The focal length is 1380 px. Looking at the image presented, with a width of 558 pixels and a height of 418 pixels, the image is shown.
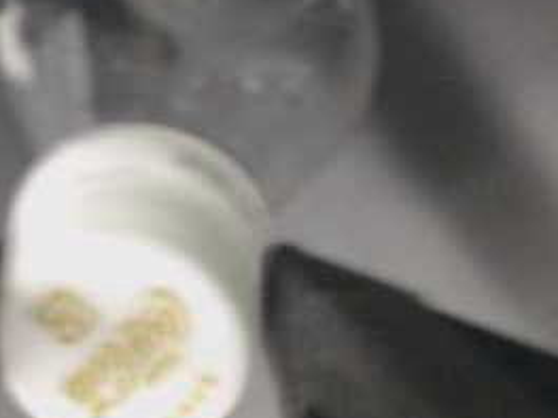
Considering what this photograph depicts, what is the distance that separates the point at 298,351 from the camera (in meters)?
0.139

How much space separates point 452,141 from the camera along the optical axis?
36.3cm

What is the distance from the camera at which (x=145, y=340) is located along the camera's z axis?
0.159 meters

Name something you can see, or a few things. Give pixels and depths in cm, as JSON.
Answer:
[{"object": "cap", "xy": [130, 308], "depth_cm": 15.8}]

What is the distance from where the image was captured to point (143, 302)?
0.157 metres

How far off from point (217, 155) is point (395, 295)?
0.163 feet

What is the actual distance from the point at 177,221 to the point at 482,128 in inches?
8.35

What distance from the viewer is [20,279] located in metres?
0.158

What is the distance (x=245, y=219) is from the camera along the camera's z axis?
17.0 centimetres

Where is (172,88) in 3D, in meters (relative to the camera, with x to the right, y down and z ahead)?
(-0.016, -0.018, 0.203)

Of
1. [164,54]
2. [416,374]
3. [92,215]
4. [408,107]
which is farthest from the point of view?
[408,107]

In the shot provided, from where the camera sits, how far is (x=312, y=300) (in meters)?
0.130

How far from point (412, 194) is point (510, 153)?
2.7cm

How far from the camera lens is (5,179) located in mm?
374

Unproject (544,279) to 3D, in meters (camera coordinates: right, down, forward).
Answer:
(0.071, 0.019, 0.383)

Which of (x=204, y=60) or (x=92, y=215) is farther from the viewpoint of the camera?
(x=204, y=60)

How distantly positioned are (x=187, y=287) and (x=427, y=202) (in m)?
0.222

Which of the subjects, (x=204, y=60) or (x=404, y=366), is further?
(x=204, y=60)
